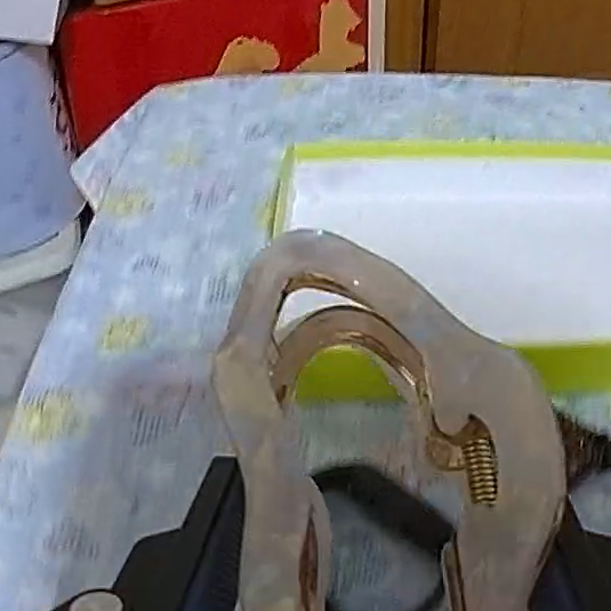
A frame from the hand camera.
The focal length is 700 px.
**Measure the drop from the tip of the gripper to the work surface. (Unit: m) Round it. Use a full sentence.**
The fingertips are 0.10 m off the work surface.

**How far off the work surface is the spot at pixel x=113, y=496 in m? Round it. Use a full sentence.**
Measured up from the work surface, the spot at pixel x=113, y=496 is at 0.00 m.

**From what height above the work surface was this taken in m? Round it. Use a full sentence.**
The lens's height over the work surface is 0.22 m.

